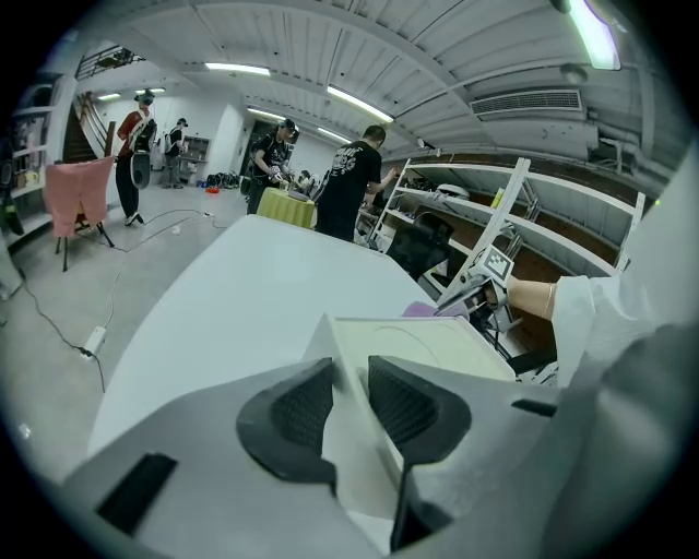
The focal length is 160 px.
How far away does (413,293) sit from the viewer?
50.8cm

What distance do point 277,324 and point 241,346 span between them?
0.06 meters

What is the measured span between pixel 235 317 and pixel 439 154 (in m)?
2.87

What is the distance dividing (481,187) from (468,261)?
1323 mm

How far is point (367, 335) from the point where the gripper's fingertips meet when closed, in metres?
0.03

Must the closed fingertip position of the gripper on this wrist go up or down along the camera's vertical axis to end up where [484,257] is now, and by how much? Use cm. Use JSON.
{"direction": "up", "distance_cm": 9.3}

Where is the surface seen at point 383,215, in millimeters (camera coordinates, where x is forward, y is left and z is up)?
(2990, -631, 1180)

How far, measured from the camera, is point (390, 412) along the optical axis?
0.08 m

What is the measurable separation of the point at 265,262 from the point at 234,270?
0.07 meters

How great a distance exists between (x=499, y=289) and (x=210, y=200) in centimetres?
443.5

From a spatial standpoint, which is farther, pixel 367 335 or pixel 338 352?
pixel 367 335

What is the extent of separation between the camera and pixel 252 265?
0.29m

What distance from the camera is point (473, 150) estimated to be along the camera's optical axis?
1.92m

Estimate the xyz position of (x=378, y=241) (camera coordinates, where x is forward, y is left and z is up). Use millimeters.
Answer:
(3110, -535, 692)

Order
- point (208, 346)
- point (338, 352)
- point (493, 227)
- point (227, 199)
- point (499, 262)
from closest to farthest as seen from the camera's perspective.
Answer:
point (338, 352) → point (208, 346) → point (499, 262) → point (493, 227) → point (227, 199)

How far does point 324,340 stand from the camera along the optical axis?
12.9 centimetres

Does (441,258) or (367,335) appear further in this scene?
(441,258)

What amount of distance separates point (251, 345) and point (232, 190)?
19.495ft

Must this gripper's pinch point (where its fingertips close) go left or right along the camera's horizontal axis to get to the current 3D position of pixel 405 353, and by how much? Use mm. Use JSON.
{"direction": "right", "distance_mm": 45}

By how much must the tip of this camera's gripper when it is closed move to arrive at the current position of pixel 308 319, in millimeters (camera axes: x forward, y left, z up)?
(131, 71, -9)

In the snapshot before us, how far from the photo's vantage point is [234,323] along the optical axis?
6.93 inches

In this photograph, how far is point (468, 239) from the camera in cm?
200.1

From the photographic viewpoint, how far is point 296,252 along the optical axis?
0.41m

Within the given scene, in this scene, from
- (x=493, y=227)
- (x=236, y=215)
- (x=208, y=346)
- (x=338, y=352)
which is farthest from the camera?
(x=236, y=215)

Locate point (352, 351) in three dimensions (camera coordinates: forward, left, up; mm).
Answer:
(123, -1, -57)

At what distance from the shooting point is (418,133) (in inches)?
114.22

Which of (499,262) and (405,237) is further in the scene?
(405,237)
